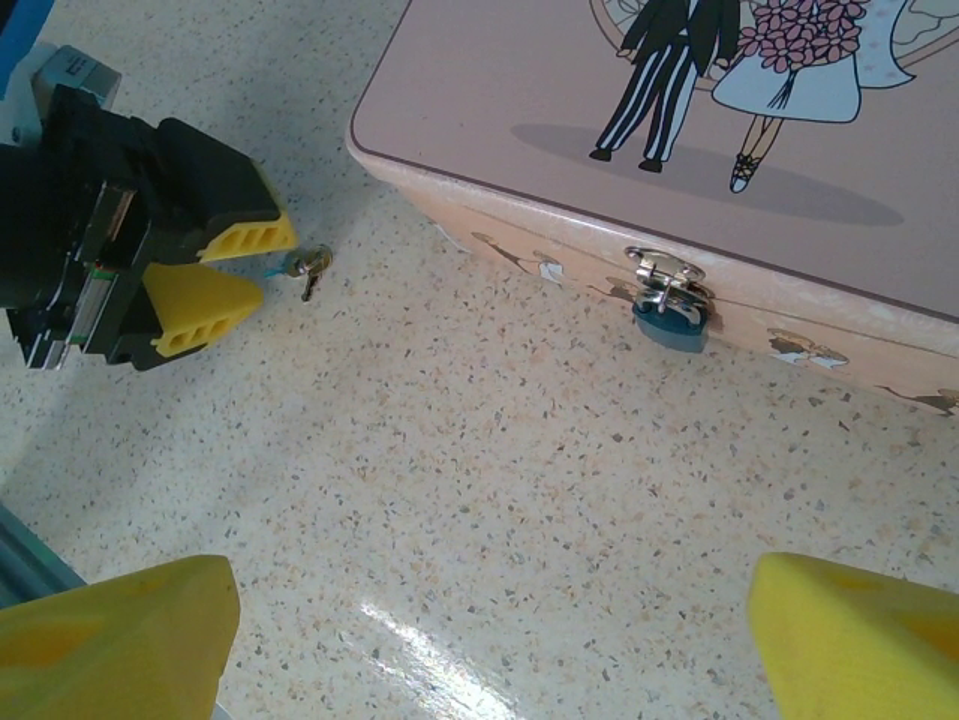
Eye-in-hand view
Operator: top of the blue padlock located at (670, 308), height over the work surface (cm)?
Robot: 7.5
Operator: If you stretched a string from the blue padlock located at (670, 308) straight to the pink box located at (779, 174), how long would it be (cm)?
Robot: 5.2
